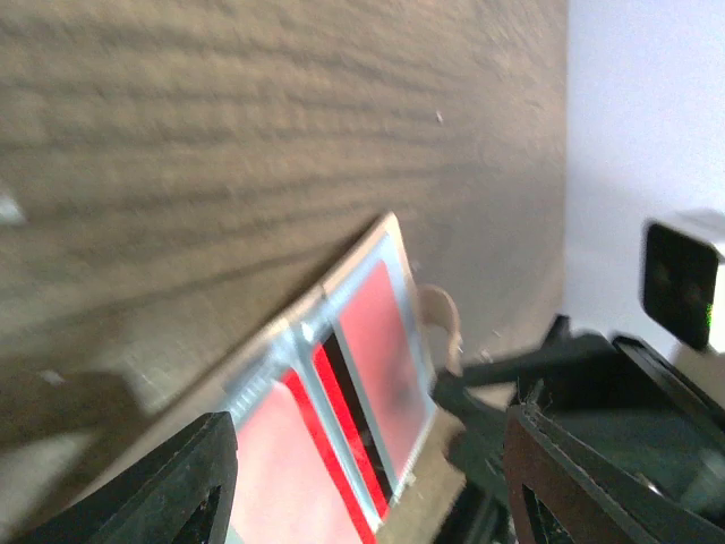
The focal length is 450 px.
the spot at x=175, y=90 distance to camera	9.8 centimeters.
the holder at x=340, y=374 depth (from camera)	15.5 centimeters.
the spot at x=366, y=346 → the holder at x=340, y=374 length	1.9 centimeters.
